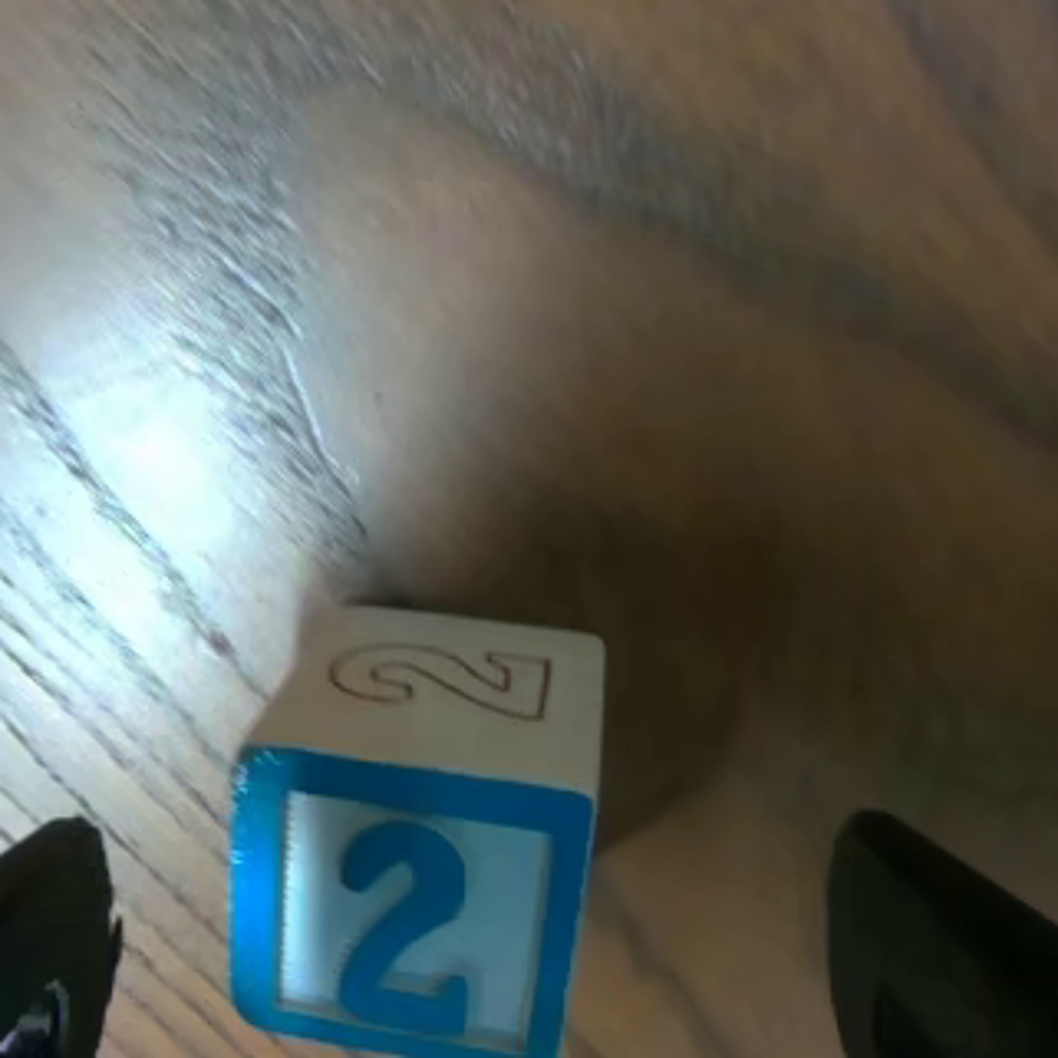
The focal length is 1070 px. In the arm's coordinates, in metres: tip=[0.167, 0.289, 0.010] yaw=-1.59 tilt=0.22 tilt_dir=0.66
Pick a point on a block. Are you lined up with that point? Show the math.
Block: pixel (416, 759)
Going straight down, the gripper lands at: (452, 899)
Error right in the picture ≈ -0.002 m
Error up in the picture ≈ 0.017 m
Picture right, in the arm's axes = (cos(yaw), sin(yaw)) = (cos(-1.59), sin(-1.59)) = (-0.019, -1.000)
Picture up, in the arm's axes = (-sin(yaw), cos(yaw)) = (1.000, -0.019)
Move = error right × picture right + error up × picture up = -0.002 × (-0.019, -1.000) + 0.017 × (1.000, -0.019) = (0.017, 0.002) m
Goal = tip + move = (0.167, 0.289) + (0.017, 0.002) = (0.184, 0.291) m
Length of the move = √(0.017² + 0.002²) = 0.017 m
Lined up (within 0.02 m)? 0.017 < 0.02, so yes
